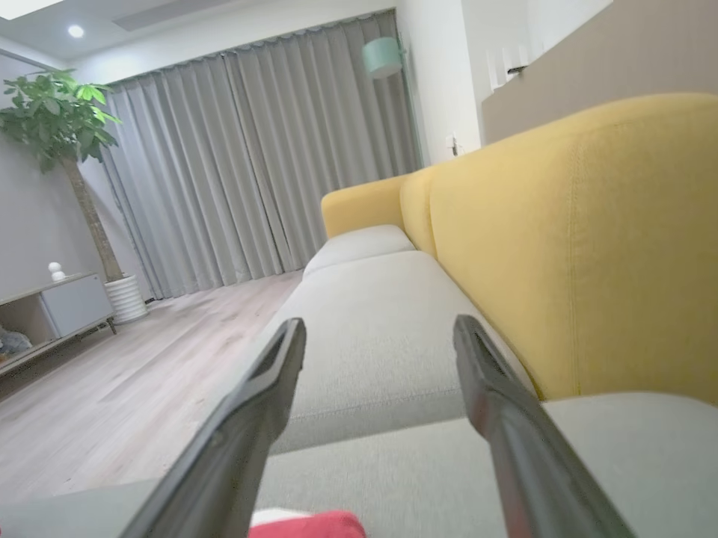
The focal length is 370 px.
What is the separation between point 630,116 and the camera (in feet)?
1.429

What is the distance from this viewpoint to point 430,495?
29.2 cm

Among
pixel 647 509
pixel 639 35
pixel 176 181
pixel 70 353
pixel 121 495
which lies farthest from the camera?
pixel 176 181

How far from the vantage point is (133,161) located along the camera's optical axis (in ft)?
11.725

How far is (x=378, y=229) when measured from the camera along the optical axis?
2.448m

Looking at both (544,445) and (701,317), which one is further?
(701,317)

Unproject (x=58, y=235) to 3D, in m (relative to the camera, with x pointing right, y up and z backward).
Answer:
(-2.306, 0.254, -2.899)

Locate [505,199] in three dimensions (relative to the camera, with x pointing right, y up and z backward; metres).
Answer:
(0.240, 0.113, -0.605)

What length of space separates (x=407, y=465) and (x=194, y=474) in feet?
1.064

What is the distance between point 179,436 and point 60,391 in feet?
3.771

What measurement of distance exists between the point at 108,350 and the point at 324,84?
2737mm

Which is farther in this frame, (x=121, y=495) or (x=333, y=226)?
(x=333, y=226)

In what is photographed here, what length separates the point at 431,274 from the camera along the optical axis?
3.541ft

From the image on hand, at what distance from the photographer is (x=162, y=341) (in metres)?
2.302

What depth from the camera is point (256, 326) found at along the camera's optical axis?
2169mm

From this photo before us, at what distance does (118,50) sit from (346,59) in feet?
6.612

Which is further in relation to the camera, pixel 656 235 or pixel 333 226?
pixel 333 226

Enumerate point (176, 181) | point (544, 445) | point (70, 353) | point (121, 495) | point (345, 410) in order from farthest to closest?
point (176, 181) → point (70, 353) → point (345, 410) → point (121, 495) → point (544, 445)

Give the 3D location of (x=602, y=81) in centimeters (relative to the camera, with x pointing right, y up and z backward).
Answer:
(52.1, 40.3, -78.5)

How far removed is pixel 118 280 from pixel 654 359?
343.3 centimetres

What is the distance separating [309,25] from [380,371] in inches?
139.90

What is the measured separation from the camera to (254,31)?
332.5 cm

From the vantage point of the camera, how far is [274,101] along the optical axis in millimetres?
3450
